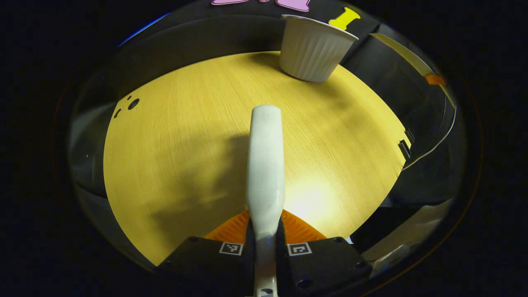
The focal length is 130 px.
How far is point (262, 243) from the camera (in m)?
0.081
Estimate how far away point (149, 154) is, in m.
0.182
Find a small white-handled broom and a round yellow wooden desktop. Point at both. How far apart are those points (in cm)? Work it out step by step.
Small white-handled broom: at (265, 173), depth ~ 10.4 cm
Round yellow wooden desktop: at (173, 136), depth ~ 20.3 cm
Difference in the image plane ~ 17.7 cm
Depth difference = 20.3 - 10.4 = 9.9 cm
Straight-line distance = sqrt(difference in the image plane**2 + depth difference**2) = sqrt(17.7**2 + 9.9**2) = 20.3 cm
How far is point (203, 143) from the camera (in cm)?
20.7
